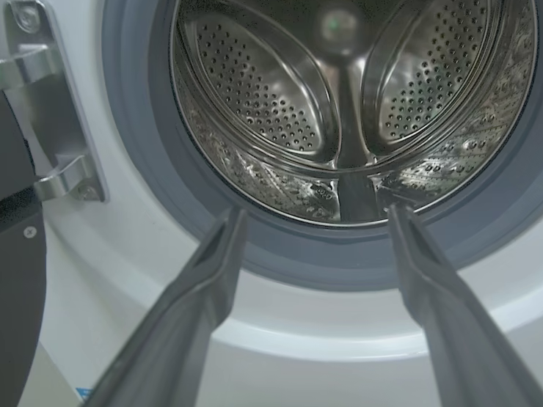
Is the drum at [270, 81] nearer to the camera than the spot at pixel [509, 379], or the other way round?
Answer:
The spot at pixel [509, 379].
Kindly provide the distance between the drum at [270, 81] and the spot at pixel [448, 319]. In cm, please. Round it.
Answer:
Approx. 61 cm.
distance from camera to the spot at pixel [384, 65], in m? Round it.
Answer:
Approx. 0.58 m.
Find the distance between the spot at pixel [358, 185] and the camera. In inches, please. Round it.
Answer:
Approx. 26 in.
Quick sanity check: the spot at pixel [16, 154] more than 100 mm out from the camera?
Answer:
Yep.
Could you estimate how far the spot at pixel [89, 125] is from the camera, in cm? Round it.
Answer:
Approx. 27 cm.
